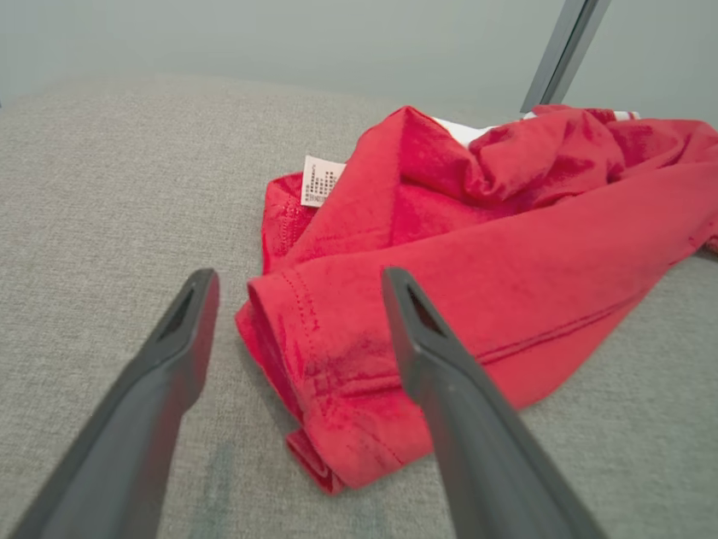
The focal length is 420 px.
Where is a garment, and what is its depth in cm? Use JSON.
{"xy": [539, 219], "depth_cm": 19.7}
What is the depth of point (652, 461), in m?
0.153
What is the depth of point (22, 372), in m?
0.160
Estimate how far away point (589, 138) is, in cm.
25.7
